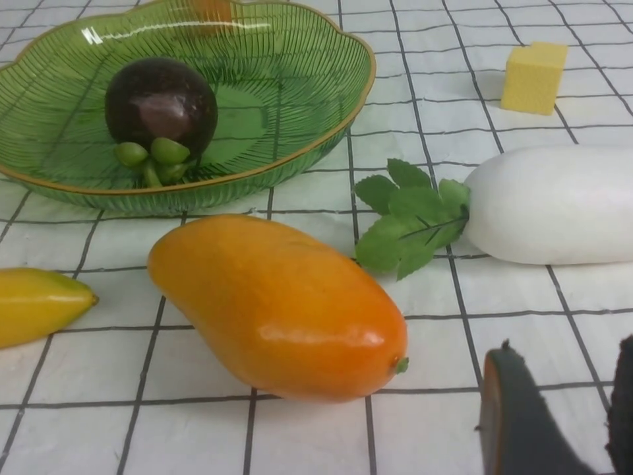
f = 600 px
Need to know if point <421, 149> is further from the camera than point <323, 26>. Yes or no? no
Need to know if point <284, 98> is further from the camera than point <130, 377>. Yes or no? yes
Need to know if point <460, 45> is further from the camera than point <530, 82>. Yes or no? yes
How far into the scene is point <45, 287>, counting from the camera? 10.9 in
